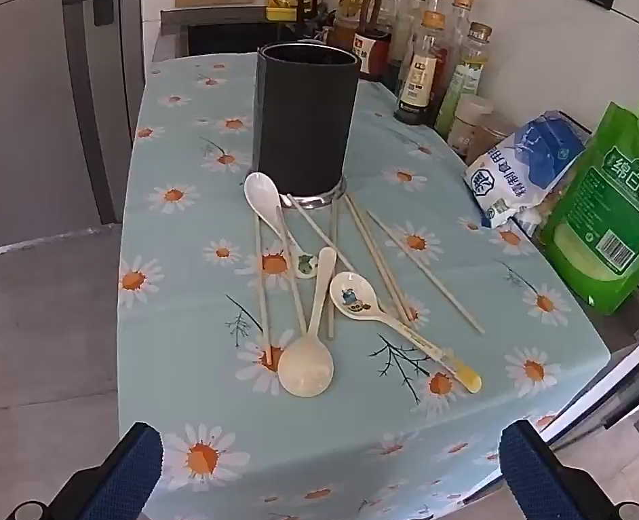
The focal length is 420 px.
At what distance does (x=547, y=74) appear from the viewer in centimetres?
47.9

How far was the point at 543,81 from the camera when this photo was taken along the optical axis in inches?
19.30

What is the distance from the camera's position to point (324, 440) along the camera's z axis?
274mm

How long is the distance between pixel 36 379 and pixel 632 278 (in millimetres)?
1565

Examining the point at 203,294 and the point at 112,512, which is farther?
the point at 203,294

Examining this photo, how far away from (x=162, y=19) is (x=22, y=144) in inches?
27.64

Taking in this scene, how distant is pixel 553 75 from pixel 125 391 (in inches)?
24.04

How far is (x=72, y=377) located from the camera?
3.858 feet

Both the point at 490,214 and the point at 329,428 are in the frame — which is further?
the point at 490,214

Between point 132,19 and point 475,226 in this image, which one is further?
point 132,19

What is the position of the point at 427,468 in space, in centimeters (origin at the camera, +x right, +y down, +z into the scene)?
(11.6, 22.3, 40.1)

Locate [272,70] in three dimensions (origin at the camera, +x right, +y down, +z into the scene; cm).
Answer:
(-4.6, -18.2, 37.3)

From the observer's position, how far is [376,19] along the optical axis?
745 millimetres

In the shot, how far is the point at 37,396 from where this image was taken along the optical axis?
110.2cm

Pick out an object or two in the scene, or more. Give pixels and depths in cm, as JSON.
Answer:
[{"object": "green bag", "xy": [627, 209], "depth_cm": 36.0}, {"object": "blue-white bag", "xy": [524, 167], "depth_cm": 48.2}, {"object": "daisy-print tablecloth", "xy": [211, 392], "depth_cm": 29.1}, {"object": "black cylindrical utensil holder", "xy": [306, 113], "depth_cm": 39.5}]

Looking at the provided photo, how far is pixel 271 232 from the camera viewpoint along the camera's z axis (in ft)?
1.402

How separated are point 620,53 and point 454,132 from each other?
11.29 inches

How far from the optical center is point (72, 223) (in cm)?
158.0
